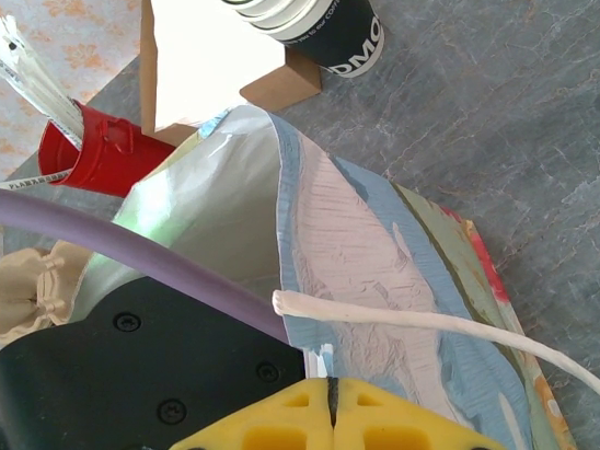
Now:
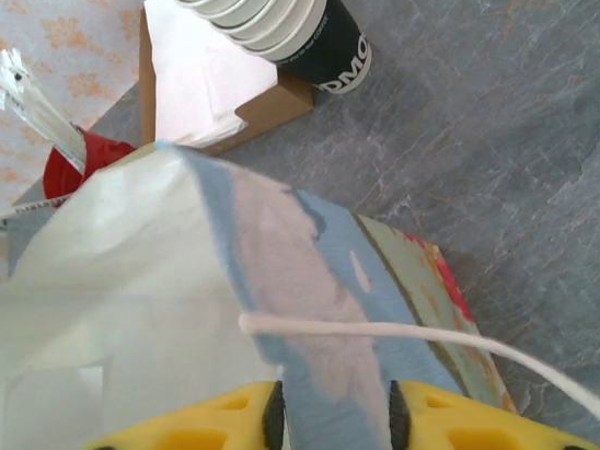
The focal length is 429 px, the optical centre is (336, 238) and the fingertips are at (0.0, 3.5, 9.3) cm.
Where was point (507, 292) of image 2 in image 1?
[514, 293]
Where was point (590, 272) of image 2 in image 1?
out of view
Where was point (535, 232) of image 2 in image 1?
[547, 232]
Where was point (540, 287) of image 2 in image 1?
[548, 289]
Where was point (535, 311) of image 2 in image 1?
[543, 313]
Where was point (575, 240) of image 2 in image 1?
[588, 242]
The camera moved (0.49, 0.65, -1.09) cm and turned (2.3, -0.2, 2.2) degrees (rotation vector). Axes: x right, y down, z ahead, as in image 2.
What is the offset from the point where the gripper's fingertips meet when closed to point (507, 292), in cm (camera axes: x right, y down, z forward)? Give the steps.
Match in image 1: (514, 293)
Lens distortion: small, but the shift is too small to rely on once the turn is undone
Depth by eye ~ 31.5 cm
Right of the camera = (x - centre x) * depth / focal length = (507 - 336) * 31.5 / 429 = 12.6 cm
Down from the camera = (y - centre y) * depth / focal length = (292 - 238) * 31.5 / 429 = 4.0 cm
Offset = (right, down, depth) - fingertips = (12.6, 4.0, 31.5) - (0.0, 3.5, 9.3) = (12.6, 0.5, 22.2) cm
Is that point where the fingertips would close? no
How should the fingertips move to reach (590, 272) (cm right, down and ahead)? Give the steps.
Match in image 1: out of view, so can't triangulate
Depth by eye ~ 28.8 cm
Right of the camera ~ 17.3 cm
Down from the camera ~ 2.3 cm
Offset = (right, down, depth) - fingertips = (17.3, 2.3, 28.8) - (0.0, 3.5, 9.3) = (17.3, -1.2, 19.5) cm
Is that point where the fingertips would close? no
